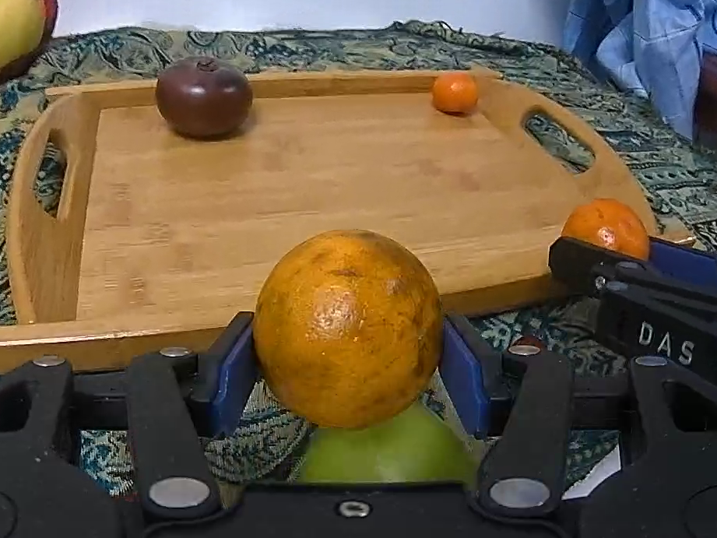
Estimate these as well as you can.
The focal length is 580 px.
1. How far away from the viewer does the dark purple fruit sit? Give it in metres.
Approx. 0.366m
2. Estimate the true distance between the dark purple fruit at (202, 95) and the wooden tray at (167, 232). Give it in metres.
Approx. 0.108m
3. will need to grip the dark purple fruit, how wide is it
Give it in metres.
Approx. 0.065m
